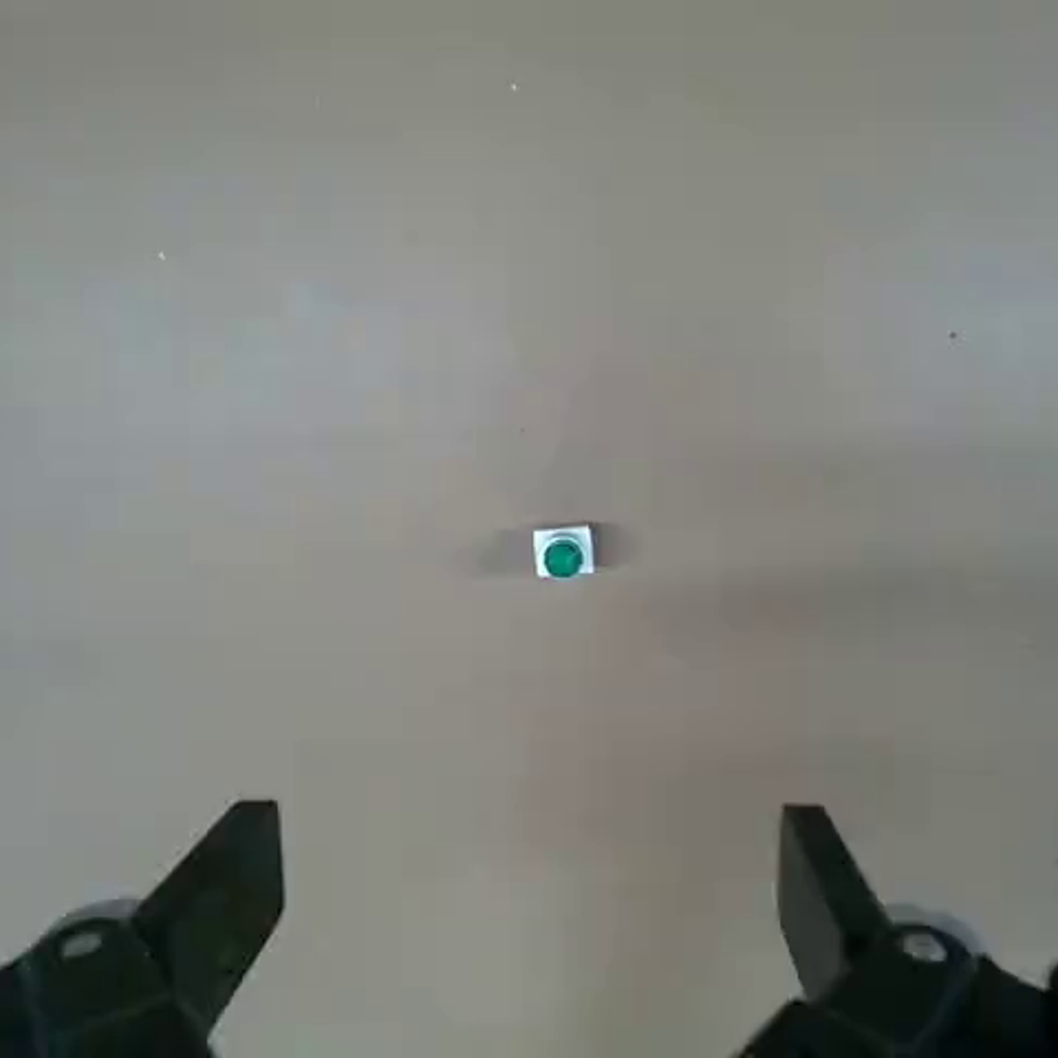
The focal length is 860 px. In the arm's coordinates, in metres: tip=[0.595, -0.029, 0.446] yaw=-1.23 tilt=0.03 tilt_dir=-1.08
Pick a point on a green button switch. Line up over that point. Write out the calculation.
Green button switch: at (563, 552)
Going straight down, the gripper lands at: (563, 546)
Offset right in the picture ~ 0.000 m
Offset up in the picture ~ -0.003 m
Picture right, in the arm's axes = (cos(yaw), sin(yaw)) = (cos(-1.23), sin(-1.23)) = (0.334, -0.942)
Picture up, in the arm's axes = (-sin(yaw), cos(yaw)) = (0.942, 0.334)
Move = offset right * picture right + offset up * picture up = 0.000 * (0.334, -0.942) + (-0.003) * (0.942, 0.334) = (-0.003, -0.001) m
New position = tip + move = (0.595, -0.029) + (-0.003, -0.001) = (0.592, -0.030) m
Length of the move = sqrt((-0.003)**2 + (-0.001)**2) = 0.003 m
Already lined up (within 0.02 m)? 0.003 < 0.02, so yes
